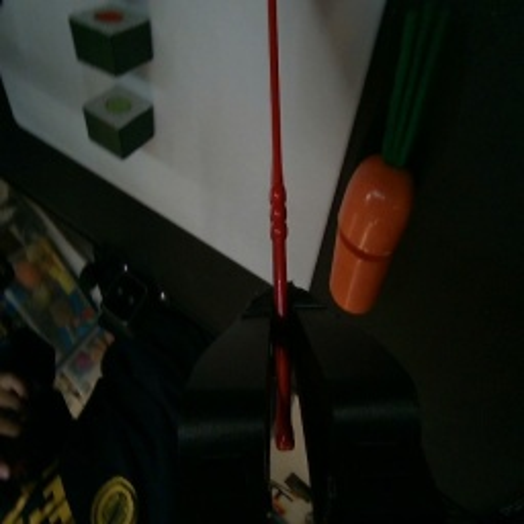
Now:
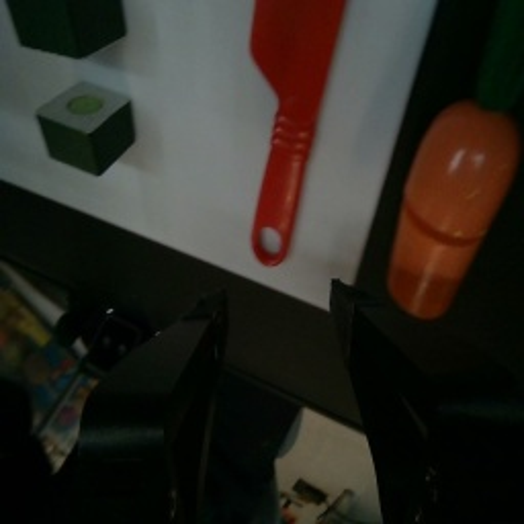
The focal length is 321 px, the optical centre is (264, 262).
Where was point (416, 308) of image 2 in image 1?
[347, 305]
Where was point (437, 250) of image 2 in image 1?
[358, 263]
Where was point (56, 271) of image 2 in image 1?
[86, 229]
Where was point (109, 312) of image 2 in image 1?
[125, 268]
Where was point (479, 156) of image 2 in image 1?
[383, 199]
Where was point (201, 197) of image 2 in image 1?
[201, 190]
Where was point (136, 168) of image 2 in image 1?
[153, 158]
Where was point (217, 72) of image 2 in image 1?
[217, 98]
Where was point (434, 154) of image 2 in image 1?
[358, 191]
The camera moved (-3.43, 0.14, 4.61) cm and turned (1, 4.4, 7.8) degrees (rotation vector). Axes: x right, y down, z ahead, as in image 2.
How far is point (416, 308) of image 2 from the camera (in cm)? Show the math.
Match in image 1: (347, 305)
Lens distortion: small, but non-square pixels can throw off triangulation
Estimated depth ~ 14.6 cm
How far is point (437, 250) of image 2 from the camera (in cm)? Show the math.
Match in image 1: (358, 263)
Lens distortion: small
Without the rotation = (358, 263) rotated by (-1, -4.4, -7.8) degrees = (331, 258)
Parallax in x = 331 - 437 = -106 px
Pixels from centre = 331 - 264 = 67 px
Depth = (focal length * move right - pixels from centre * move ahead) / parallax = (321 * (-3.43) - 67 * 4.61) / (-106) = (-1101.03 - 308.87) / (-106) = -1409.9 / (-106) = 13.3 cm
